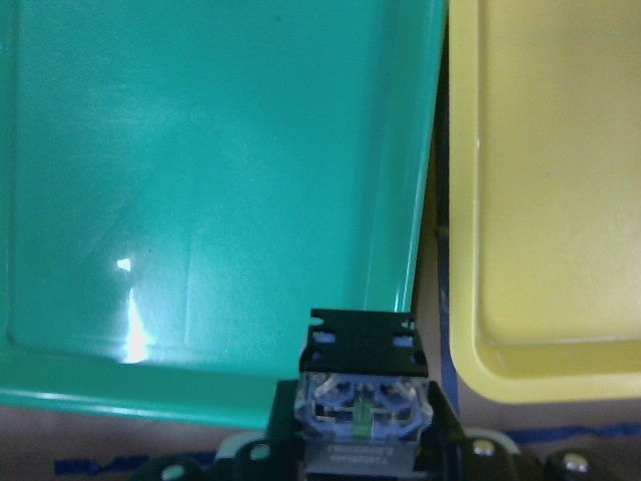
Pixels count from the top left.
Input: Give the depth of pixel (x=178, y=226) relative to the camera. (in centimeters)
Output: The depth is 26.9cm.
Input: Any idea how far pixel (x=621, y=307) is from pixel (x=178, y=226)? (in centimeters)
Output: It's about 26.8cm.
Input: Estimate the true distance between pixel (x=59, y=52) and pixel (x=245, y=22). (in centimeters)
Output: Approximately 10.3cm.
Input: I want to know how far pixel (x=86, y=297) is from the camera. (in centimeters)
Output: Estimated at 27.3cm.
